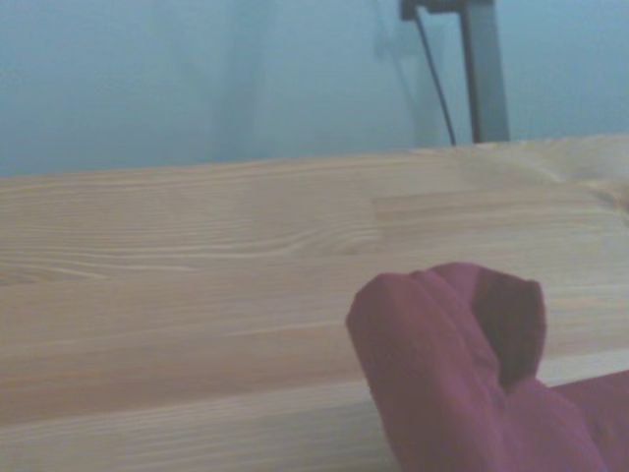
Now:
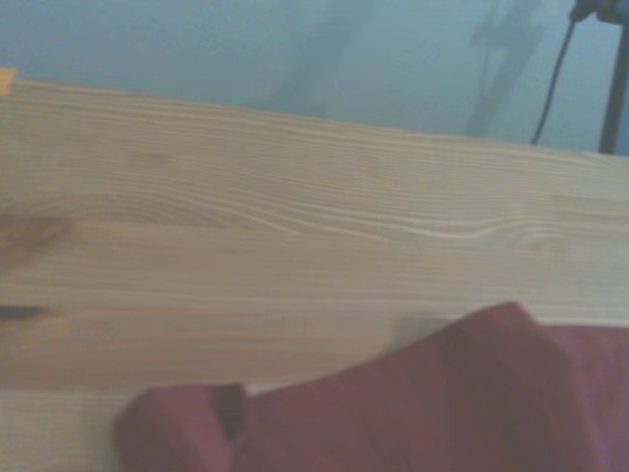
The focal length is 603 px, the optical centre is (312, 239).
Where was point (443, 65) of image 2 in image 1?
[360, 87]
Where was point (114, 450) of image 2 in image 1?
out of view
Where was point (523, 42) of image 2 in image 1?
[429, 46]
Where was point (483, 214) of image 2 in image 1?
[295, 232]
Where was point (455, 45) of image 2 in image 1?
[363, 66]
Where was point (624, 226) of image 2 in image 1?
[452, 212]
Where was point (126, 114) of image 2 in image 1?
out of view
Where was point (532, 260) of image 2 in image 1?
[343, 265]
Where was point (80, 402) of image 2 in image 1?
out of view
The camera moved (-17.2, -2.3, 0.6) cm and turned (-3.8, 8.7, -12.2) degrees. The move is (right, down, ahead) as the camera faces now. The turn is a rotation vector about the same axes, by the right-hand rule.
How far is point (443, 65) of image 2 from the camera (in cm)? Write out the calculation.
Same point in image 1: (360, 87)
Lens distortion: small
Without the rotation = (360, 87) rotated by (3.8, -8.7, 12.2) degrees = (305, 49)
Disparity in x = 305 - 443 = -138 px
Pixels from centre = 305 - 312 = -7 px
Depth = (focal length * move right - pixels from centre * move ahead) / disparity = (603 * (-17.2) - (-7) * 0.6) / (-138) = (-10371.6 - (-4.2)) / (-138) = -10367.4 / (-138) = 75.1 cm
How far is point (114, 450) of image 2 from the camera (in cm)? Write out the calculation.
Same point in image 1: out of view, so can't triangulate
Depth: about 24.9 cm
